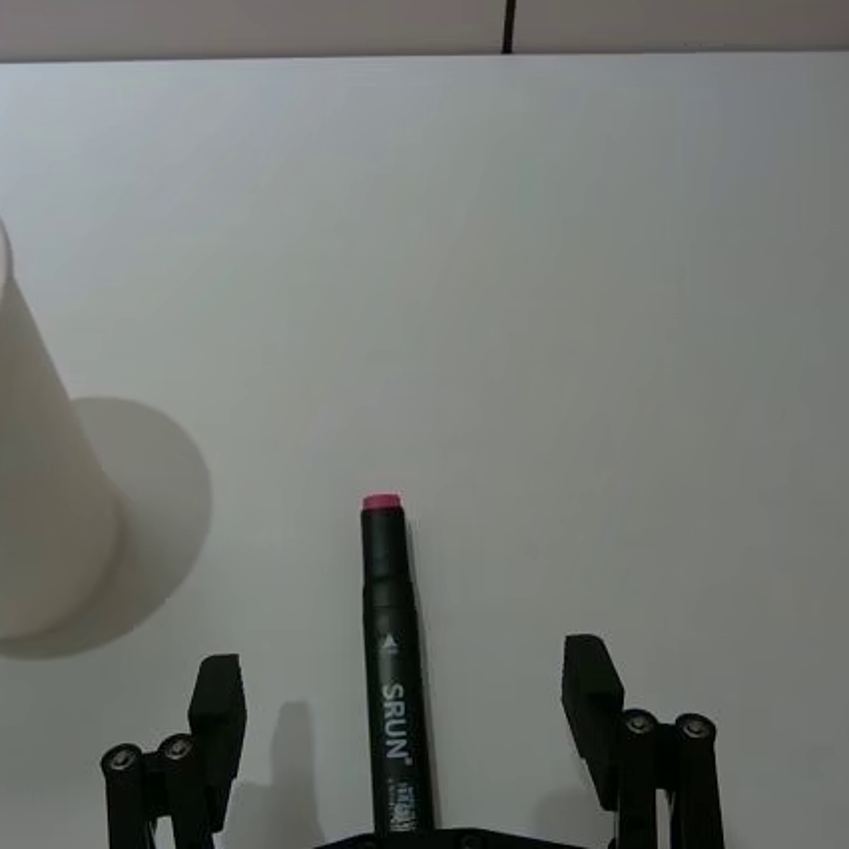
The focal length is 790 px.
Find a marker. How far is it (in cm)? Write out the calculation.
Location: (391, 626)
Endpoints: (367, 665), (418, 661)
Apparent size = sqrt((418 - 367)**2 + (665 - 661)**2) = 51 px
Actual size ~ 1.4 cm
Distance = focal length * actual size / apparent size = 790 * 1.4 / 51 = 21.7 cm
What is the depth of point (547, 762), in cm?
21.6
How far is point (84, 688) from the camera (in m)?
0.233
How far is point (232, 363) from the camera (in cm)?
28.8
